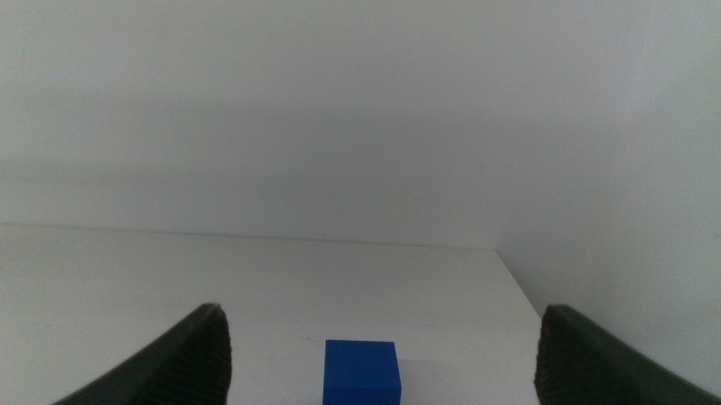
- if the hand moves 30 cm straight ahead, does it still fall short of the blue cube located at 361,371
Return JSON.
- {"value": false}
